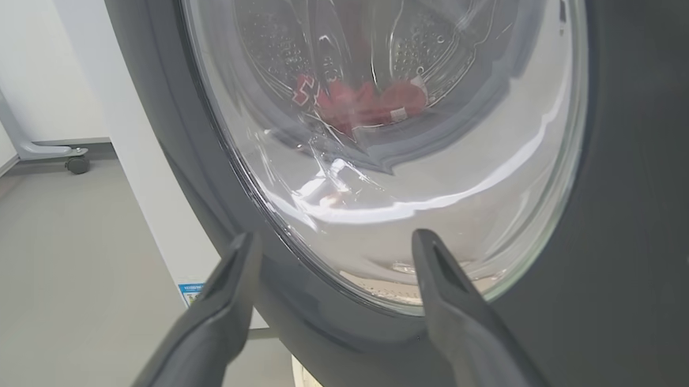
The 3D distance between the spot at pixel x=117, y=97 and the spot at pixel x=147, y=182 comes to 4.0 inches.
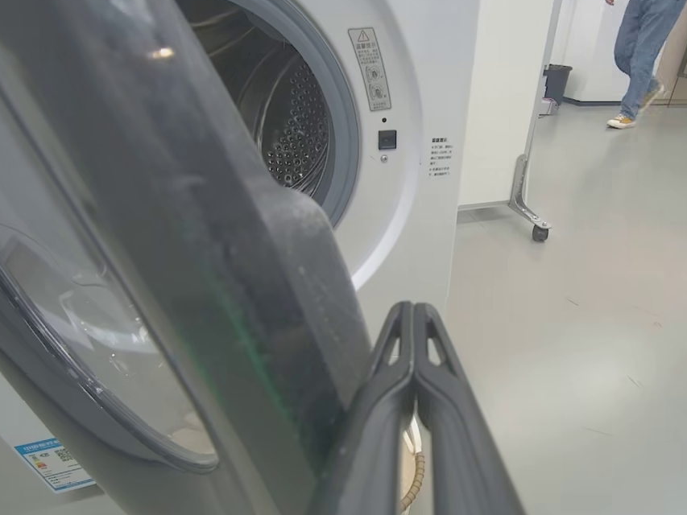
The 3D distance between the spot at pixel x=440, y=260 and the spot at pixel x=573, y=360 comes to 21.4 inches.
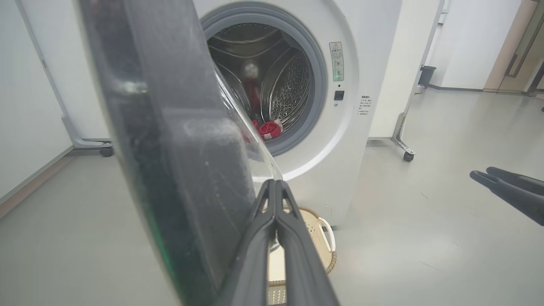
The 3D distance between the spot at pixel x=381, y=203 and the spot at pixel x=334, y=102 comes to 24.9 inches.
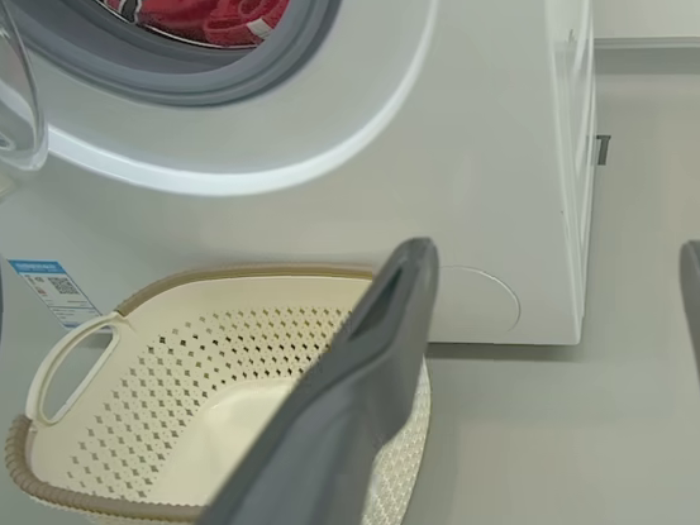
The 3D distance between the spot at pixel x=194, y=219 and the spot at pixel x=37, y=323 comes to 14.7 inches.
